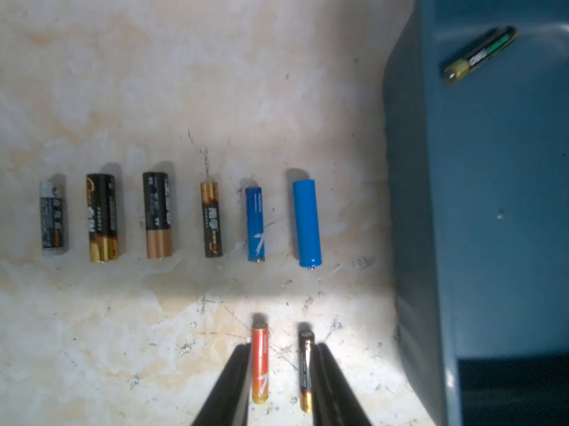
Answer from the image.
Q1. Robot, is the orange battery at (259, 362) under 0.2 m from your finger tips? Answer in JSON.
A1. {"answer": true}

